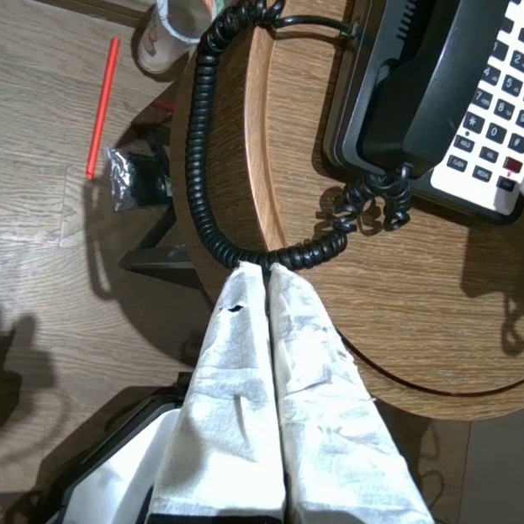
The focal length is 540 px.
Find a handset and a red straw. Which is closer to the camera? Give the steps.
Handset: at (422, 84), depth ~ 29.0 cm
Red straw: at (102, 110), depth ~ 88.3 cm
Compare the depths: 29.0 < 88.3
Answer: handset
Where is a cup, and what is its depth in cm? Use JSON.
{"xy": [170, 34], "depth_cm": 74.1}
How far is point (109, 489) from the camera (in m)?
0.658
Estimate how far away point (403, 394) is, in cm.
38.0
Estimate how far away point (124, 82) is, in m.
0.896
